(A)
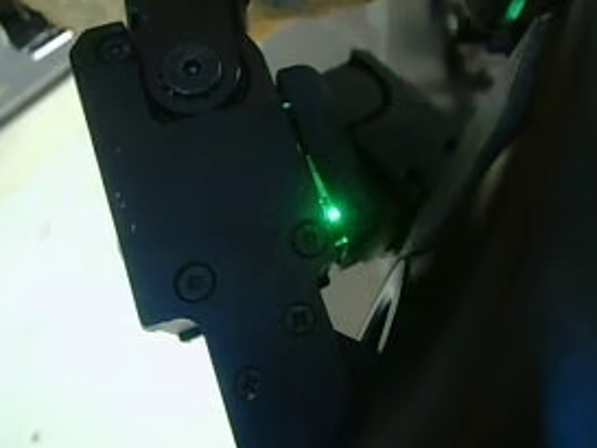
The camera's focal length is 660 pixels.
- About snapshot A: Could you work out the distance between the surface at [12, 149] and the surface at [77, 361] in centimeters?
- About 27.5 centimetres.
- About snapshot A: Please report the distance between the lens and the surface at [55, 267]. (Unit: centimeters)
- Somewhere near 43.3 centimetres.
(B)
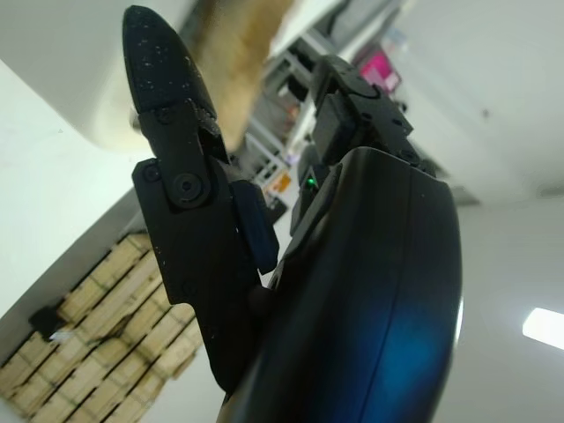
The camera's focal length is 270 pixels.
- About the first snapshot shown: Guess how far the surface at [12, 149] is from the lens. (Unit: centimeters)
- Around 20.9 centimetres.
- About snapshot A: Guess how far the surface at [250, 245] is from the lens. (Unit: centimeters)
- Somewhere near 7.6 centimetres.
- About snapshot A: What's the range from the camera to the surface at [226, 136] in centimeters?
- Its depth is about 7.8 centimetres.
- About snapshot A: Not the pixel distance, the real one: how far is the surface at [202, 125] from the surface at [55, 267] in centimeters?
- 38.2 centimetres
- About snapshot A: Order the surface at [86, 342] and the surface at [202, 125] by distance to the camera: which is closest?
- The surface at [202, 125] is closer to the camera.
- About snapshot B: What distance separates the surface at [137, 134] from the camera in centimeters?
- It's roughly 14.5 centimetres from the lens.
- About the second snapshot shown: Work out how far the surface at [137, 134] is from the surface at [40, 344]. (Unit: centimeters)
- It's about 263.1 centimetres.
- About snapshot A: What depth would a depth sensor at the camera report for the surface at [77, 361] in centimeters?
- 45.6 centimetres from the camera.
